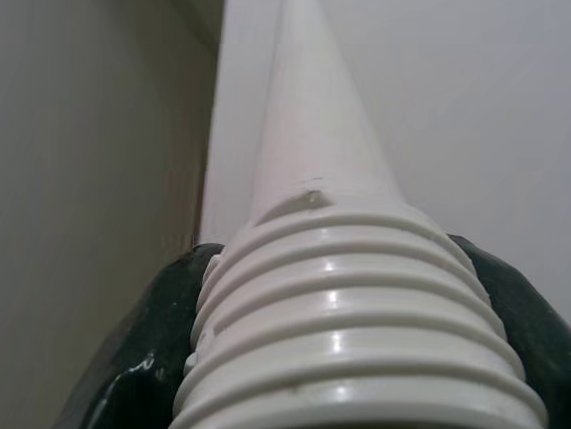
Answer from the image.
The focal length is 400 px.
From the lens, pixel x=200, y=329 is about 6 cm away.
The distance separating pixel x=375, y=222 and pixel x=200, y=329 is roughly 3 cm.
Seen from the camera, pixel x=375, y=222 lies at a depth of 6 cm.
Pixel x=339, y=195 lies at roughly 6 cm from the camera.
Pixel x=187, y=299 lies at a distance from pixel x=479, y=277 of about 5 cm.
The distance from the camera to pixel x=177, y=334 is 6 cm.
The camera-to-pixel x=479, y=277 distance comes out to 7 cm.
